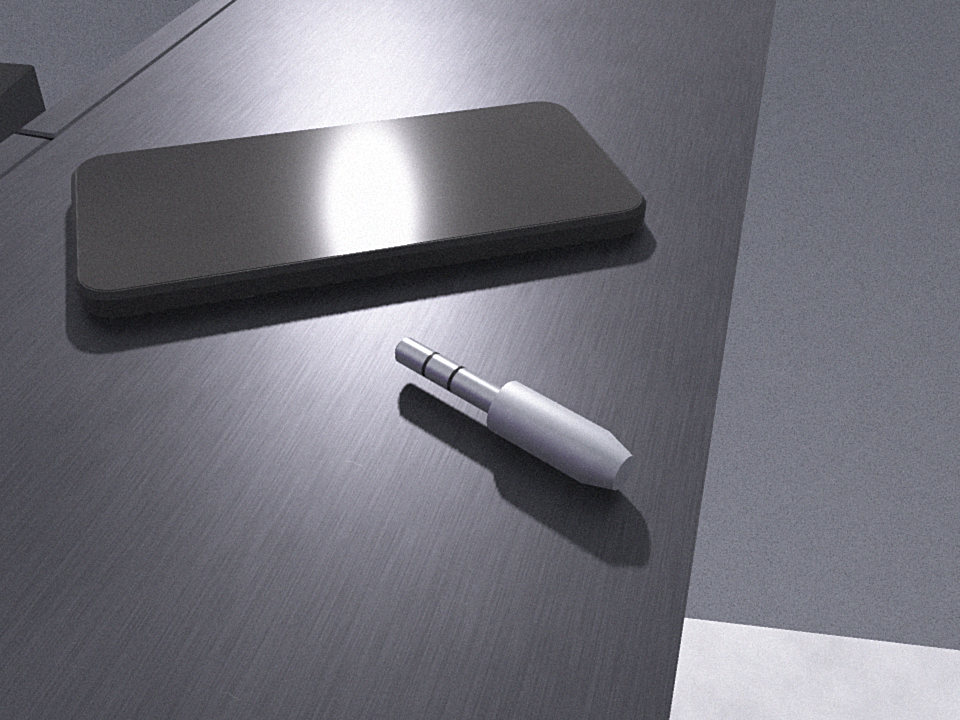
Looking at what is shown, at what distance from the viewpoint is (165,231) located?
260 mm

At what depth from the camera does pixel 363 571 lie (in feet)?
0.615

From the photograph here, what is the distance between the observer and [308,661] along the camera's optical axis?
172 mm

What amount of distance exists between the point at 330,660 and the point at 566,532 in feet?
0.170

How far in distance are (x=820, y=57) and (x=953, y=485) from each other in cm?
226.3

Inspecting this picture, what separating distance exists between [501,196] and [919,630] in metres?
1.827

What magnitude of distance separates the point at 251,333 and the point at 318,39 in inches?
7.12

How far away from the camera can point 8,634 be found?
0.175 m

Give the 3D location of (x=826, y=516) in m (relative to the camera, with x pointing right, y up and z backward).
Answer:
(0.706, -0.319, -2.039)

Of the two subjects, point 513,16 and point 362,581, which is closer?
point 362,581

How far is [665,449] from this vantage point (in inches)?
8.43

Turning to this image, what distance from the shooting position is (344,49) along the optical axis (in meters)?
0.374

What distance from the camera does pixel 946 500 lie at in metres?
2.080

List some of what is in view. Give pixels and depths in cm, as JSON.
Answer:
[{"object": "plug", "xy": [528, 419], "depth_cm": 20.5}]

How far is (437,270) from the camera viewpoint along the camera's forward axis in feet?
0.866

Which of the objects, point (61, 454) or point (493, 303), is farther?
point (493, 303)

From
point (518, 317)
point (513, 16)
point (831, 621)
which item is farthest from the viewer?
point (831, 621)

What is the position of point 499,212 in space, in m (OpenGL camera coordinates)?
(0.005, 0.040, -0.271)
